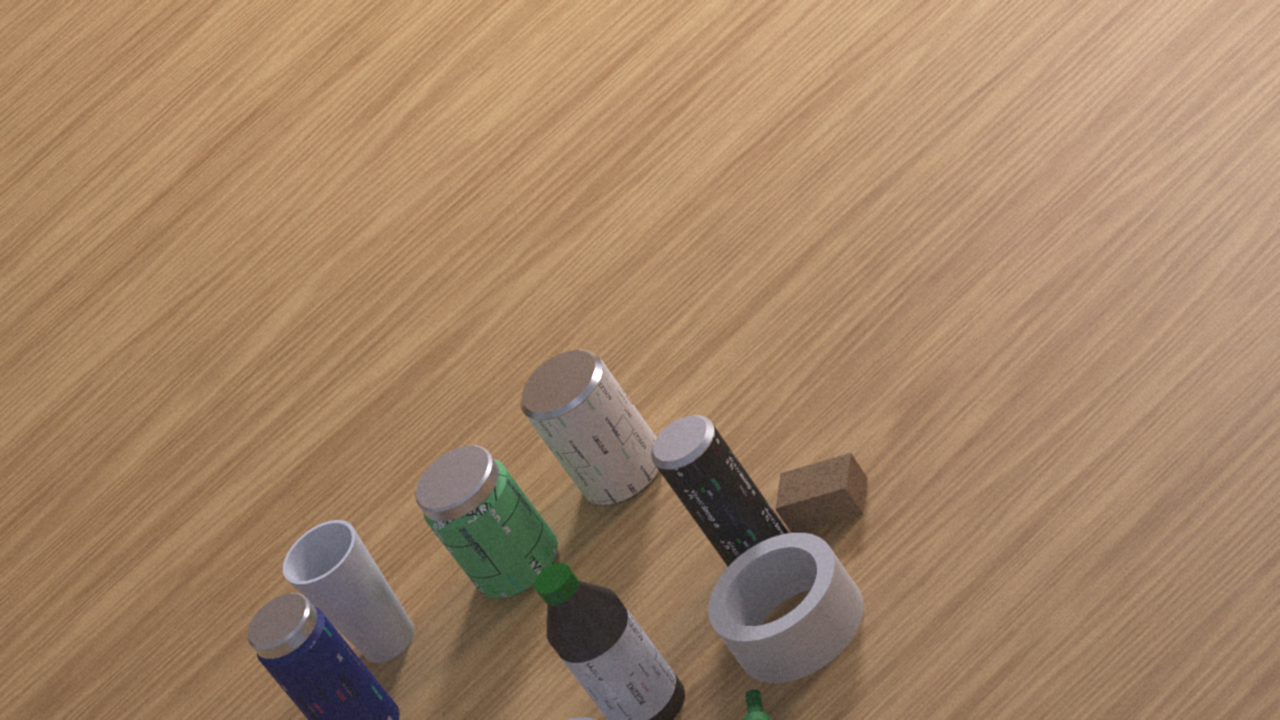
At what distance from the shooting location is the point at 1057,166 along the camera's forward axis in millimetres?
3374

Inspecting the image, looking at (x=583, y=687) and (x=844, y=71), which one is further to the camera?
(x=844, y=71)

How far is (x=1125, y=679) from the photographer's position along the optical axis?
9.592 feet

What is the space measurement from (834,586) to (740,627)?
0.075m

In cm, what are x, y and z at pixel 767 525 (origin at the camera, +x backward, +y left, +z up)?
(-317.5, -9.6, -12.4)

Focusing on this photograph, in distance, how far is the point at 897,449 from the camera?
10.573 feet

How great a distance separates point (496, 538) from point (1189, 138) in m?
0.627

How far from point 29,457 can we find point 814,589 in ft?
3.328

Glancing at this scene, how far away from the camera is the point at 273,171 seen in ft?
13.019

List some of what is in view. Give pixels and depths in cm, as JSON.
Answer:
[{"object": "box", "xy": [821, 493], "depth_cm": 318.1}]

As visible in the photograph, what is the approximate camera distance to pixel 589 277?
3588 millimetres

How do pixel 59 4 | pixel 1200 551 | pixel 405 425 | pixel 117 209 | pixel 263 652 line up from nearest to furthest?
pixel 1200 551 < pixel 263 652 < pixel 405 425 < pixel 117 209 < pixel 59 4

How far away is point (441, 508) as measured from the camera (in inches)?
128.73

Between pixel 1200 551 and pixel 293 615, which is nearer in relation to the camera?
pixel 1200 551

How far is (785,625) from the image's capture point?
10.057ft

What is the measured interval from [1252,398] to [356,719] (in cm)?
73.1

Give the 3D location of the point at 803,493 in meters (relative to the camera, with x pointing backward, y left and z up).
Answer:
(-3.191, -0.123, -0.101)

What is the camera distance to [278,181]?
395.1 cm
